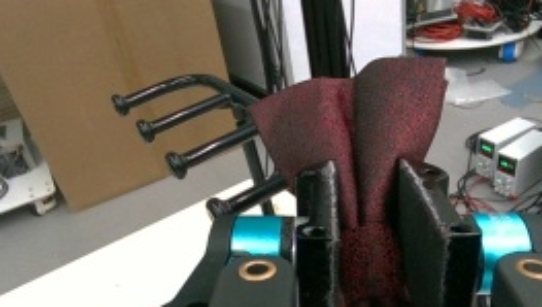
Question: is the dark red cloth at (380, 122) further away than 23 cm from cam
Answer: No.

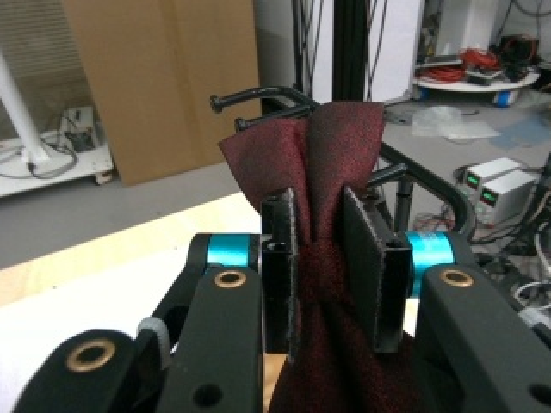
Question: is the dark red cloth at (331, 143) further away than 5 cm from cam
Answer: Yes.

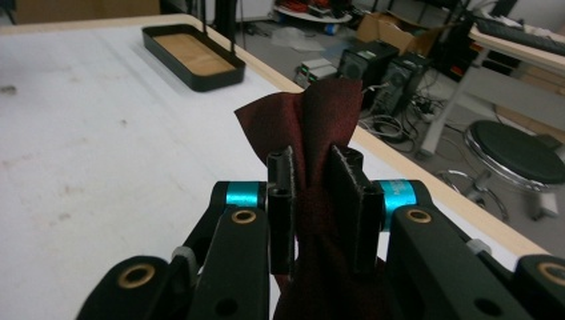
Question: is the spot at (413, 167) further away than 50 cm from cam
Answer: No.

